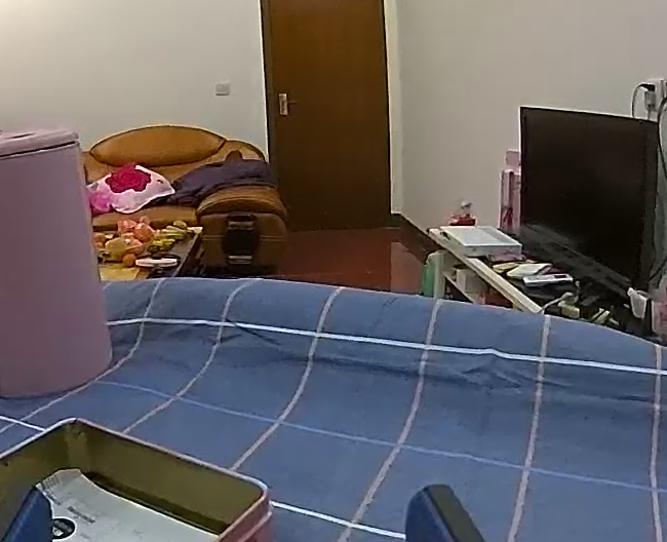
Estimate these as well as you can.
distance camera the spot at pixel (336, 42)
Approximately 4.35 m

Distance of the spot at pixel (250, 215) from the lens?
Approximately 3.45 m

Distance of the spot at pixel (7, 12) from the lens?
Approximately 3.86 m

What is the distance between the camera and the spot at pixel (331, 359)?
Approximately 0.49 m

